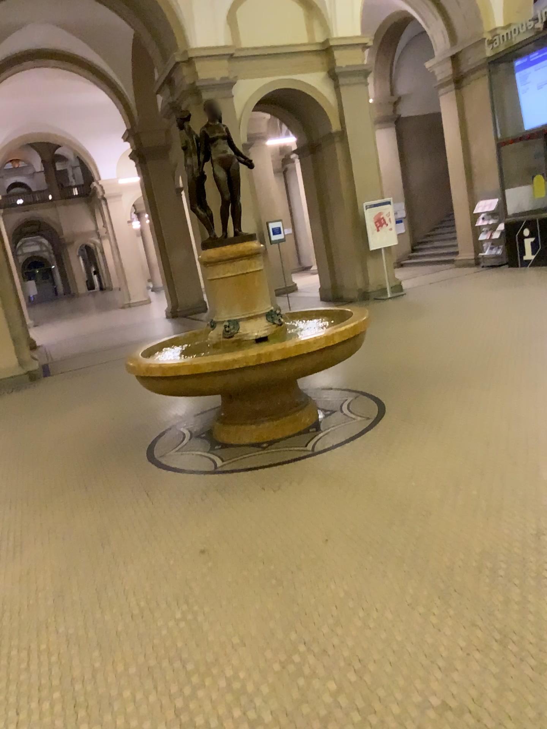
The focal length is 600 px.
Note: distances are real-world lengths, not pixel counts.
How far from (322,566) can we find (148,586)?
82 centimetres

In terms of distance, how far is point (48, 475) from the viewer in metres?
4.66

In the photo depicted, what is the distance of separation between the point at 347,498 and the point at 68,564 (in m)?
1.54

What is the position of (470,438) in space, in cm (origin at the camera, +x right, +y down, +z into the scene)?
(127, 53, 388)

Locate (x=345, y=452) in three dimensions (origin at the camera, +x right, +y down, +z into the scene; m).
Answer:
(0.49, 0.65, 4.07)

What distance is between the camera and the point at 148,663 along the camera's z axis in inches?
89.8

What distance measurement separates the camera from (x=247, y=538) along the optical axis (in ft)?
10.2

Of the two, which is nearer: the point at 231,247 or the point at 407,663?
the point at 407,663

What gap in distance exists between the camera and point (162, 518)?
354cm

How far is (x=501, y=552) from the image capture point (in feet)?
8.44

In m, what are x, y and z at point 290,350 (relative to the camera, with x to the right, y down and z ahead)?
(0.12, -0.04, 4.07)

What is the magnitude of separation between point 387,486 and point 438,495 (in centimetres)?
32

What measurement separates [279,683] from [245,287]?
3032 mm

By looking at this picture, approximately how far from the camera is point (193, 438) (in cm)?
480

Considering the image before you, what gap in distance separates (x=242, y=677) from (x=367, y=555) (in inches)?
33.5

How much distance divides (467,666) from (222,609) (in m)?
1.01

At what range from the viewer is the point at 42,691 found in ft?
7.33

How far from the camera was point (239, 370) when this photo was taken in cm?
395

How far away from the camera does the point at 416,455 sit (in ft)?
12.4
